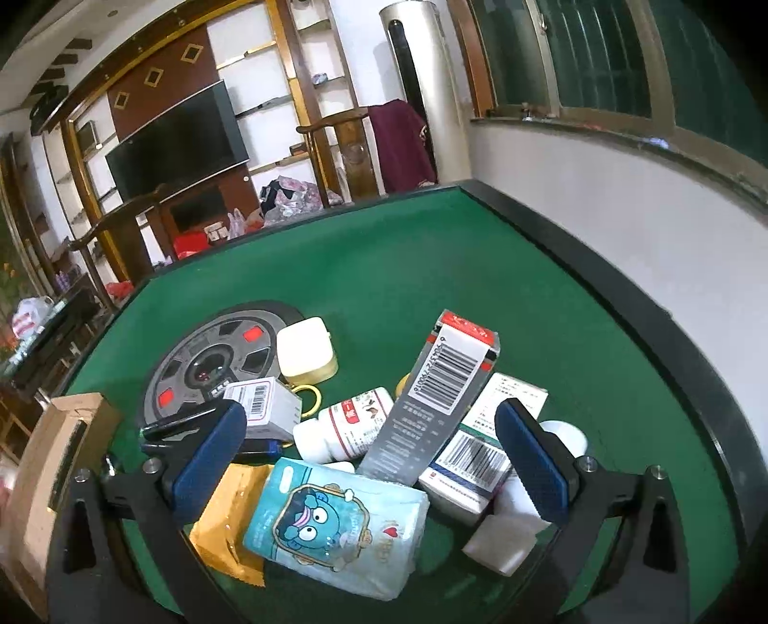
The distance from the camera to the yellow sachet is 12.1 centimetres.
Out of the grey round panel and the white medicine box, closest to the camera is the white medicine box.
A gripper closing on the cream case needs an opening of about 4.6 centimetres.
